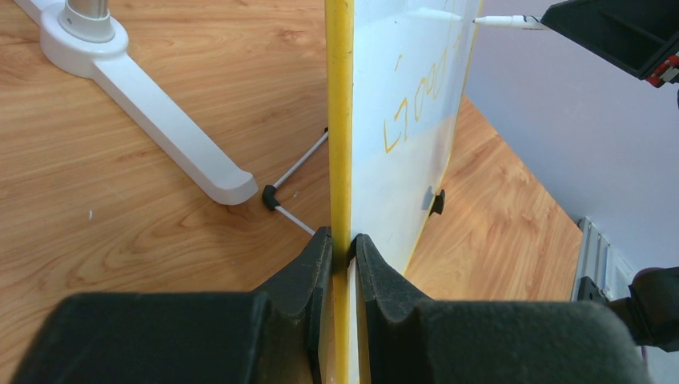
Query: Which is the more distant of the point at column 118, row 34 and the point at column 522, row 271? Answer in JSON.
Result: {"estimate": "point at column 522, row 271"}
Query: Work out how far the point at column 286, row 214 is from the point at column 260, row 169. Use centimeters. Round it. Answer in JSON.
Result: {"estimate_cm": 5}
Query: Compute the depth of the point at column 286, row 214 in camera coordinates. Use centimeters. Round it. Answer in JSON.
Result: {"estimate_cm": 31}
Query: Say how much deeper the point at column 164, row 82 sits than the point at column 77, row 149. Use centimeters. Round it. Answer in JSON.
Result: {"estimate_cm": 7}
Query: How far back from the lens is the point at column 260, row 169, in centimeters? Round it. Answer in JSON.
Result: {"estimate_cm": 33}
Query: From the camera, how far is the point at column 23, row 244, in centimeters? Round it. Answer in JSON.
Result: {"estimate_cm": 20}
